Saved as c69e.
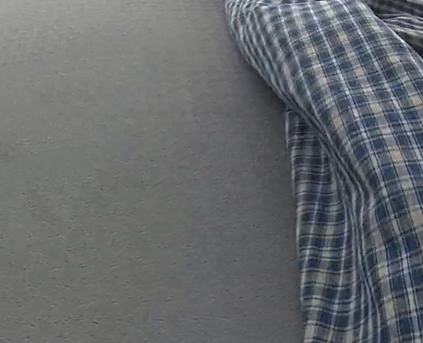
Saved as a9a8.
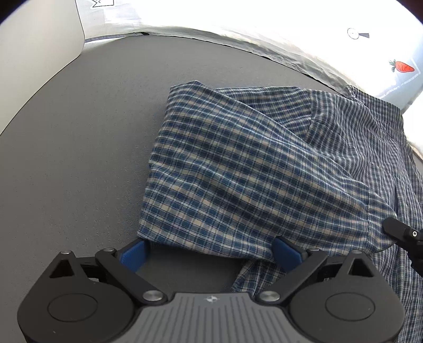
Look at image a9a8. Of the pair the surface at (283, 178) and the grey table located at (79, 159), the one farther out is the grey table located at (79, 159).
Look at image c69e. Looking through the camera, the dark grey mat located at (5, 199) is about 7.8 in away.
